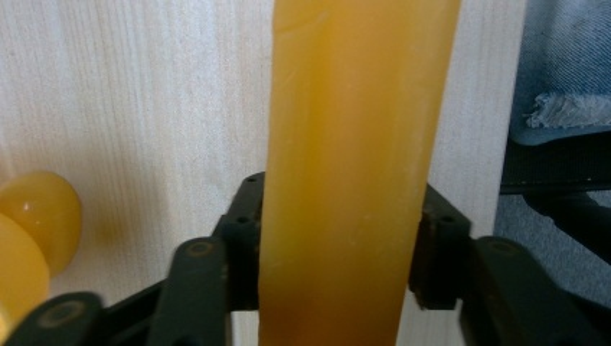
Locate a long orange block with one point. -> (353, 166)
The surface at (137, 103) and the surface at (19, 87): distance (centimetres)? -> 4.5 centimeters
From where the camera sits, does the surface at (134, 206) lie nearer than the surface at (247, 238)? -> no
